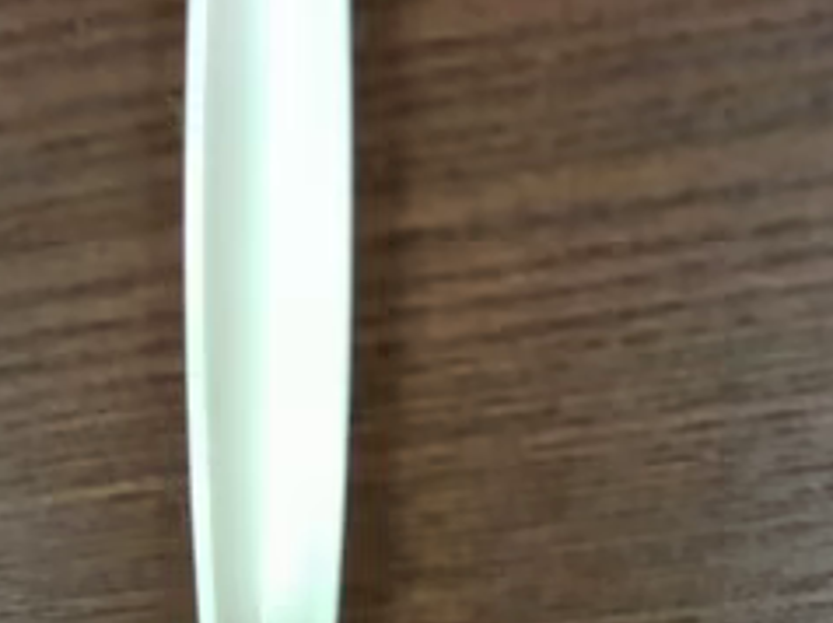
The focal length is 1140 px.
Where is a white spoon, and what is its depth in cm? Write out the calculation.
Location: (271, 50)
Opposite edges: (190, 423), (344, 423)
Apparent size = 344 − 190 = 154 px
Physical size ≈ 1.1 cm
Depth = focal length × physical size ÷ apparent size = 1140 × 1.1 ÷ 154 = 8.1 cm
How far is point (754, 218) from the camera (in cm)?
7.8
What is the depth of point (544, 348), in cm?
8.2
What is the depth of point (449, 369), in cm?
8.3
